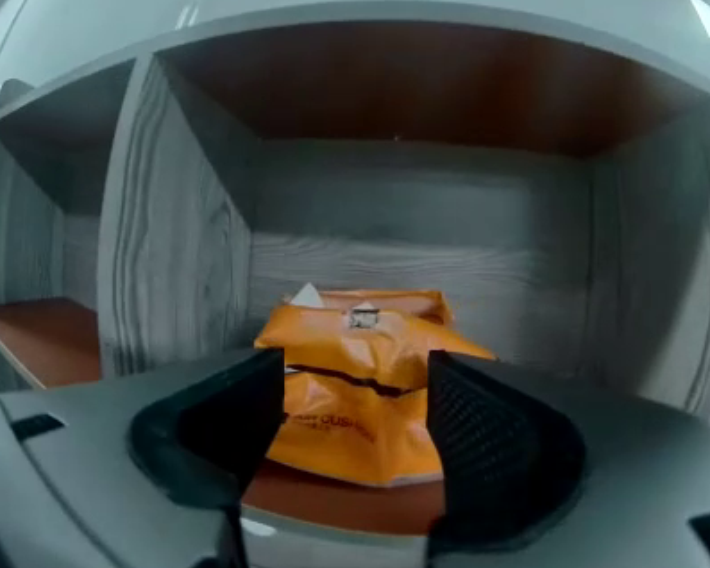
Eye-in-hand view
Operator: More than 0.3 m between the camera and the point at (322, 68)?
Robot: No.
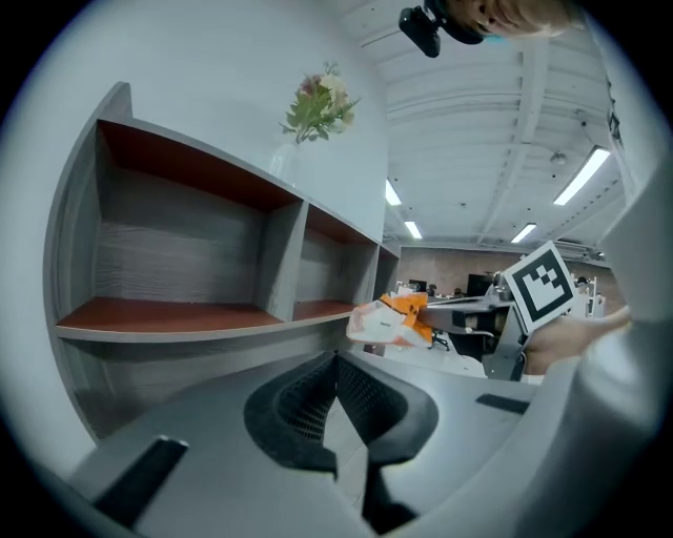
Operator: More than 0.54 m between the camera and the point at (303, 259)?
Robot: No.
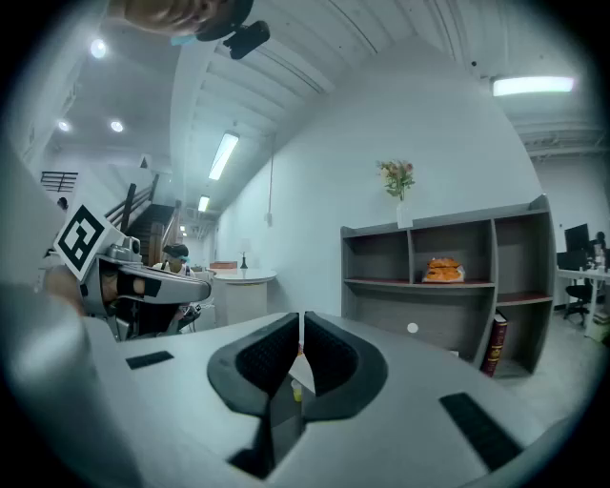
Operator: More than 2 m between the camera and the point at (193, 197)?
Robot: Yes.
